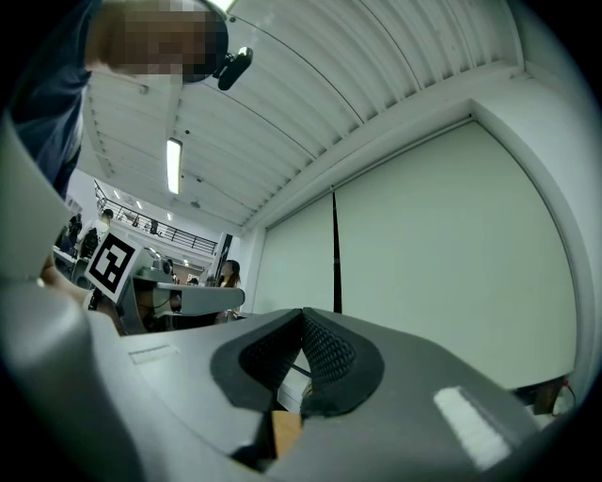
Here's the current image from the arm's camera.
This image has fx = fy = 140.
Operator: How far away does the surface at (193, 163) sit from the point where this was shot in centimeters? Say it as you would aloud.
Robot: one hundred fifty-eight centimetres
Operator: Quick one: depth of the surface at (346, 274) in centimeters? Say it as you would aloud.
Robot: one hundred eighteen centimetres
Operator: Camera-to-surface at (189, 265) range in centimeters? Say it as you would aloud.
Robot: six hundred sixty-four centimetres
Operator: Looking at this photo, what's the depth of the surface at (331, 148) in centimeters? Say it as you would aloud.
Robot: one hundred forty centimetres
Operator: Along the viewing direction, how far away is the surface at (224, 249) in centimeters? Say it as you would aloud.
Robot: six hundred fifty centimetres
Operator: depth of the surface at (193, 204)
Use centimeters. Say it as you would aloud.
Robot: one hundred ninety-six centimetres
